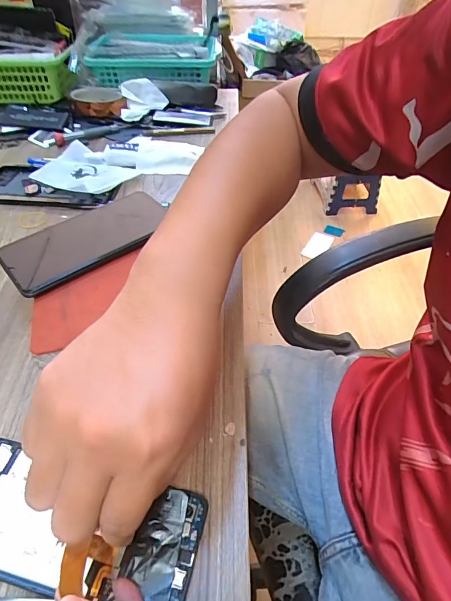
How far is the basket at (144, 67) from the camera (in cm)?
72.6
